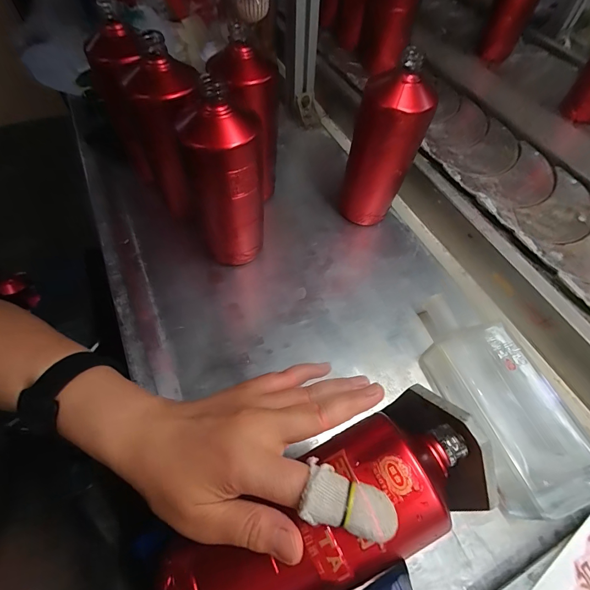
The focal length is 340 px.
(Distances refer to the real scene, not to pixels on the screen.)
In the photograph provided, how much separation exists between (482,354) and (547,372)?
15.8cm

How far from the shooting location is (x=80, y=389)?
0.792 feet

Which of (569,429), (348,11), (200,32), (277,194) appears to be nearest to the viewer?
(569,429)

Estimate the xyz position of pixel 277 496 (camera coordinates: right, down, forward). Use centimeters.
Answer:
(-1.0, 11.3, 18.9)

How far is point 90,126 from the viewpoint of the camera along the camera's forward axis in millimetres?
714

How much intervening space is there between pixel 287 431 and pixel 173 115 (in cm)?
36.9

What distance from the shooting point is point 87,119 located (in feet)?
2.317

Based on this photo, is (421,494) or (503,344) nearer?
(421,494)

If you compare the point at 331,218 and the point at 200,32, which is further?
the point at 200,32

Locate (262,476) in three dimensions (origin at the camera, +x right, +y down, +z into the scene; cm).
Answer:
(-1.9, 10.4, 19.3)

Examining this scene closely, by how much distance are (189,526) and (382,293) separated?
341 millimetres

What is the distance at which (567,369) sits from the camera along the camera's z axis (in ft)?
1.358

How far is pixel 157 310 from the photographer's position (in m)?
0.416

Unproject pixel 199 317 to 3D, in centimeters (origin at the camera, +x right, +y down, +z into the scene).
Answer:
(-11.7, 2.7, 41.2)

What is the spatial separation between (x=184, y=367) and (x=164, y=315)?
72 mm

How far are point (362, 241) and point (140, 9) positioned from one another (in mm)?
658

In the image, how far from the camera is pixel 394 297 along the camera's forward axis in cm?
44.8

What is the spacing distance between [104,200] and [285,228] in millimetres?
267

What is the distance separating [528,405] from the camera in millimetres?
333

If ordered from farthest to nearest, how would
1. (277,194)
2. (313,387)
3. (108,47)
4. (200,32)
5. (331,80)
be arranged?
1. (331,80)
2. (200,32)
3. (277,194)
4. (108,47)
5. (313,387)

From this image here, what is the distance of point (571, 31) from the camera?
2.801 feet

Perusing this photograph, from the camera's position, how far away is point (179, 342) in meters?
0.395

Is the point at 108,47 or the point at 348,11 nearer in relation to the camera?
the point at 108,47
